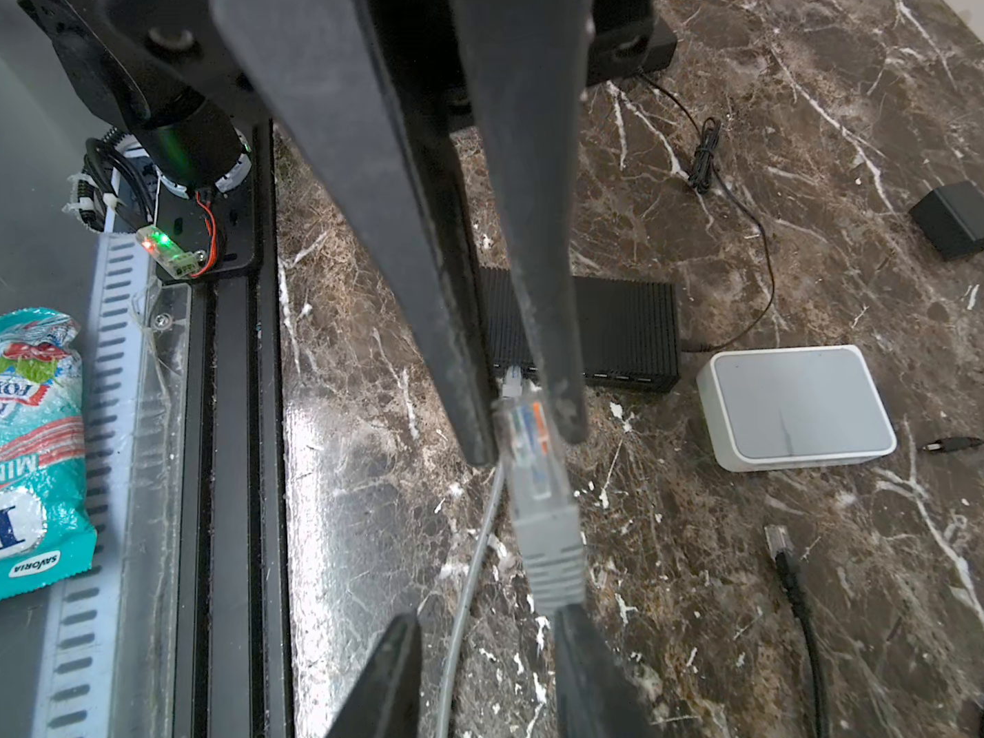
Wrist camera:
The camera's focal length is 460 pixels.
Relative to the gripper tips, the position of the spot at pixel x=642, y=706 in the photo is lower.
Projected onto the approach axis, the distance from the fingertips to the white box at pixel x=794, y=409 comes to 0.185 m.
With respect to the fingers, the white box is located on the right.
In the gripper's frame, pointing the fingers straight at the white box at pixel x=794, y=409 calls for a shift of 0.194 m to the right and 0.064 m down.
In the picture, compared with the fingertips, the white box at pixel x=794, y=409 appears higher.
